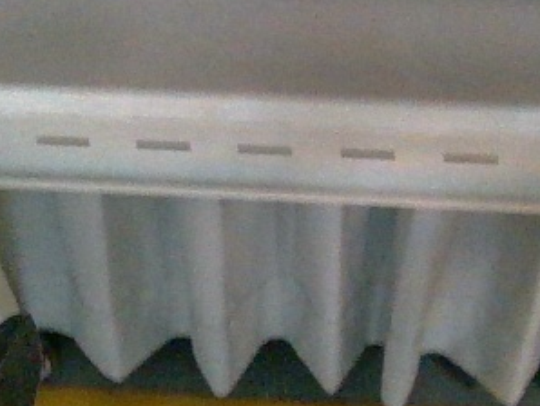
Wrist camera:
**Can you measure the point at (298, 276) to the point at (450, 367)? (Unit: millimetres)**
192mm

**Can you measure the point at (401, 377) to the point at (127, 267)? (Unit: millimetres)**
316mm

**Can you measure the point at (423, 381) to the point at (260, 341)? (Unit: millimetres)**
184mm

**What's the depth of the point at (401, 377) in this frame? (Unit: millimetres)**
789mm

